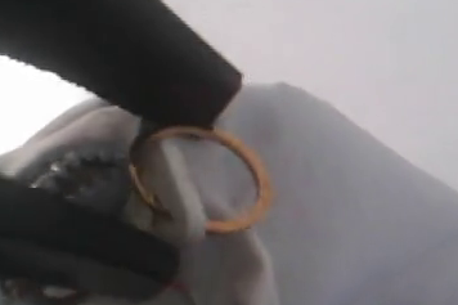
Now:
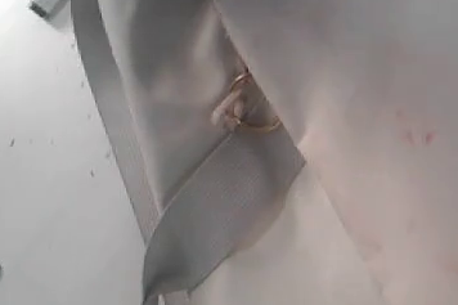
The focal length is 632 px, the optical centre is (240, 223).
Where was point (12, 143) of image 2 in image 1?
out of view
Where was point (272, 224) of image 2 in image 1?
out of view
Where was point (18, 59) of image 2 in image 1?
out of view
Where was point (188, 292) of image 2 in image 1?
out of view
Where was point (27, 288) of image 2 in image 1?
out of view
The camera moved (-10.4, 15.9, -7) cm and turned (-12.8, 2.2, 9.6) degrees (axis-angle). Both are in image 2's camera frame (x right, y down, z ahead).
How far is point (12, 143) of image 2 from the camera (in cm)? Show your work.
Match in image 1: out of view, so can't triangulate
Estimated depth ≈ 41.4 cm
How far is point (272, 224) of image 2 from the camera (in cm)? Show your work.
Match in image 1: out of view, so can't triangulate
Estimated depth ≈ 32.1 cm
